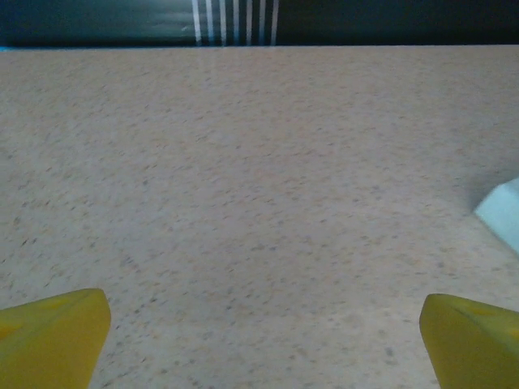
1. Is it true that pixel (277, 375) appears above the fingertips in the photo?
no
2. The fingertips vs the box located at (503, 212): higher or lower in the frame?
lower
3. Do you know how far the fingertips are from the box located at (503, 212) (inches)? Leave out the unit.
10.1
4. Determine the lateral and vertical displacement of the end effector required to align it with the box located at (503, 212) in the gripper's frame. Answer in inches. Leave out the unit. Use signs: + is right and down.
(7.7, 2.2)
